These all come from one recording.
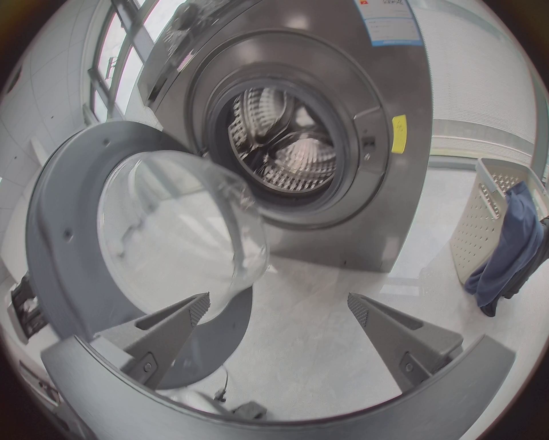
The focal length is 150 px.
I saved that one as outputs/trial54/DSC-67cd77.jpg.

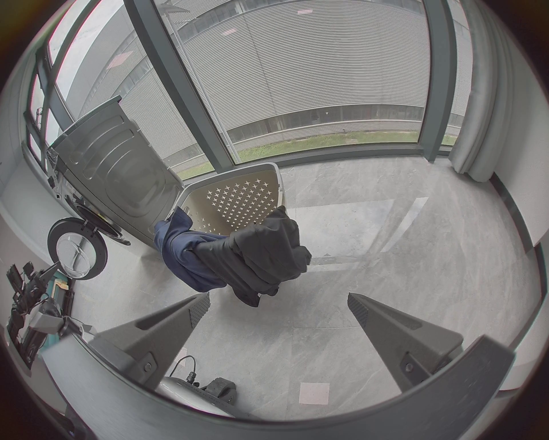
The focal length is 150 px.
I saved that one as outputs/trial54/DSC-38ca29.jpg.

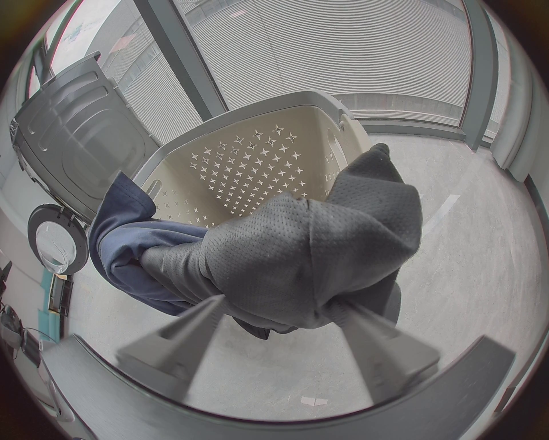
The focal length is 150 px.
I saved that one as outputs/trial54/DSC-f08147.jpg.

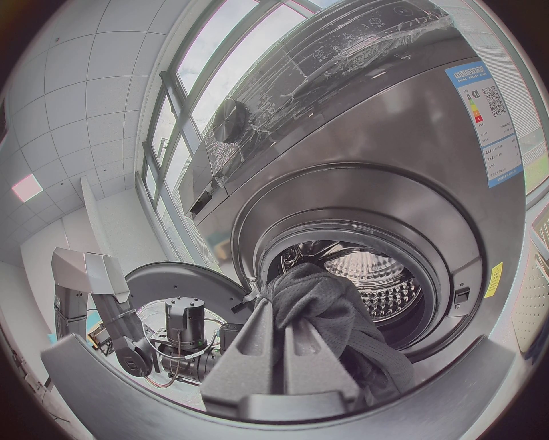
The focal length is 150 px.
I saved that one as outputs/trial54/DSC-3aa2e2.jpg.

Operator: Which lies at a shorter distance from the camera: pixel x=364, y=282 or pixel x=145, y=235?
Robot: pixel x=364, y=282
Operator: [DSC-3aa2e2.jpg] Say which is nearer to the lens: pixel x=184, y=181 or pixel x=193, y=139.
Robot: pixel x=184, y=181
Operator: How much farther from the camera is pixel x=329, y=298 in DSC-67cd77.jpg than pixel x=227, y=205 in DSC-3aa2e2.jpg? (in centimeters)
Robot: 22.3
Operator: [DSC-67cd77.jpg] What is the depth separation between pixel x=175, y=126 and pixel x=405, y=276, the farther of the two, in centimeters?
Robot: 8.5
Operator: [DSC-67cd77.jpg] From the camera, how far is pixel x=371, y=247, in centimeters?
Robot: 36.8
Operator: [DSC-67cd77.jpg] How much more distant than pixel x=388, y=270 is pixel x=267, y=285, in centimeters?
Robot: 20.4
